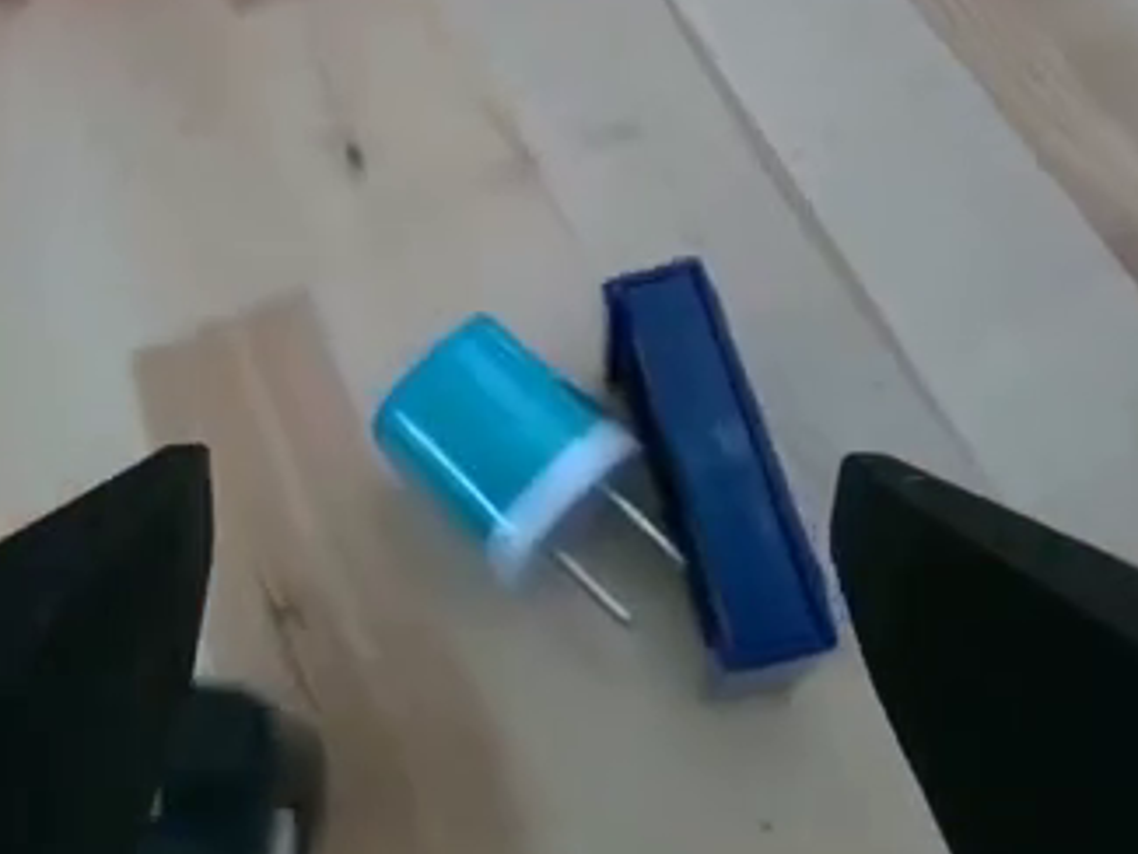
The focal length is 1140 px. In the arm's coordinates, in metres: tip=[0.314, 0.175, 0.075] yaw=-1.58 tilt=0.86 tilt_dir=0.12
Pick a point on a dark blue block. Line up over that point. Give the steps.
Dark blue block: at (723, 509)
Spot straight below the gripper: (570, 670)
Gap right in the picture ≈ 0.024 m
Gap up in the picture ≈ 0.016 m
Picture right, in the arm's axes = (cos(yaw), sin(yaw)) = (cos(-1.58), sin(-1.58)) = (-0.009, -1.000)
Picture up, in the arm's axes = (-sin(yaw), cos(yaw)) = (1.000, -0.009)
Move = gap right × picture right + gap up × picture up = 0.024 × (-0.009, -1.000) + 0.016 × (1.000, -0.009) = (0.016, -0.024) m
New position = tip + move = (0.314, 0.175) + (0.016, -0.024) = (0.330, 0.151) m
Distance to move = √(0.016² + (-0.024)²) = 0.029 m
Lined up before the move (within 0.02 m)? 0.029 ≥ 0.02, so no
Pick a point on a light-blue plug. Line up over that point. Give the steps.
Light-blue plug: at (491, 446)
Spot straight below the gripper: (570, 670)
Gap right in the picture ≈ -0.009 m
Gap up in the picture ≈ 0.028 m
Picture right, in the arm's axes = (cos(yaw), sin(yaw)) = (cos(-1.58), sin(-1.58)) = (-0.009, -1.000)
Picture up, in the arm's axes = (-sin(yaw), cos(yaw)) = (1.000, -0.009)
Move = gap right × picture right + gap up × picture up = -0.009 × (-0.009, -1.000) + 0.028 × (1.000, -0.009) = (0.028, 0.009) m
New position = tip + move = (0.314, 0.175) + (0.028, 0.009) = (0.342, 0.184) m
Distance to move = √(0.028² + 0.009²) = 0.029 m
Lined up before the move (within 0.02 m)? 0.029 ≥ 0.02, so no
